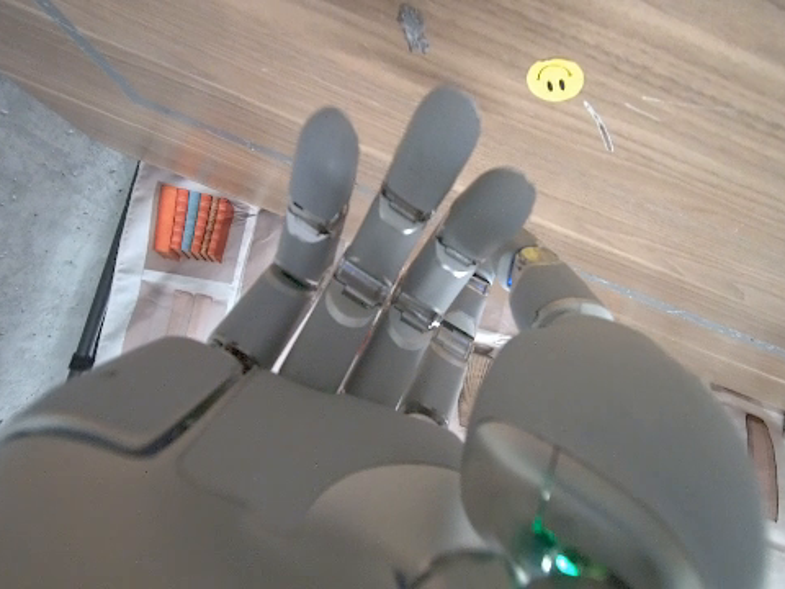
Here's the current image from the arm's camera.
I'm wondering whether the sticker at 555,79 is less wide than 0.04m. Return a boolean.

True

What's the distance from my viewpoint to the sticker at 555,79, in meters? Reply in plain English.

Close to 0.167m.

